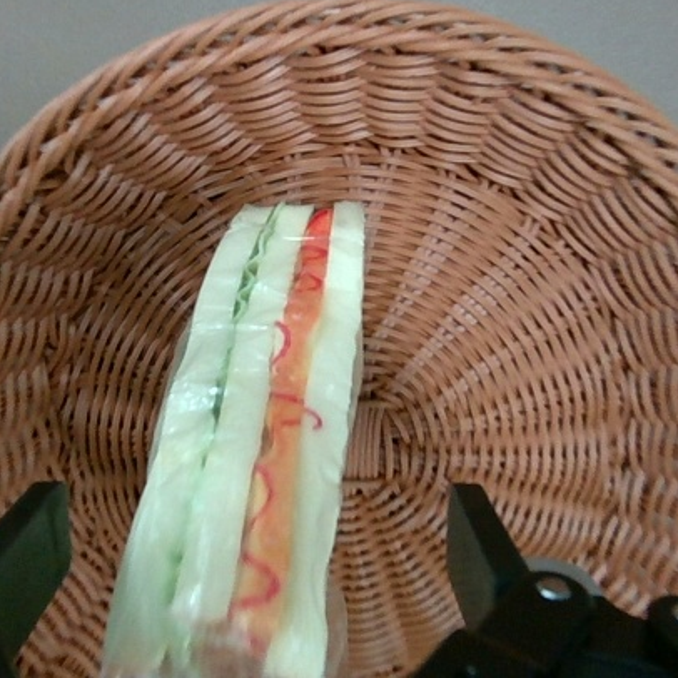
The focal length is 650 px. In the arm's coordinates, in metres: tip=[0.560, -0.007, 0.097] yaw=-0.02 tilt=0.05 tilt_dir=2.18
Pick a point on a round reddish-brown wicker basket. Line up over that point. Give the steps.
Round reddish-brown wicker basket: pixel (560, 294)
Where the gripper would land: (263, 493)
Offset right in the image ≈ 0.104 m
Offset up in the image ≈ 0.037 m
Image right, in the arm's axes = (cos(yaw), sin(yaw)) = (cos(-0.02), sin(-0.02)) = (1.000, -0.020)
Image up, in the arm's axes = (-sin(yaw), cos(yaw)) = (0.020, 1.000)
Move = offset right × image right + offset up × image up = 0.104 × (1.000, -0.020) + 0.037 × (0.020, 1.000) = (0.105, 0.035) m
Target = tip + move = (0.560, -0.007) + (0.105, 0.035) = (0.665, 0.028) m
Distance to move = √(0.105² + 0.035²) = 0.111 m
Already lined up (within 0.02 m)? 0.111 ≥ 0.02, so no
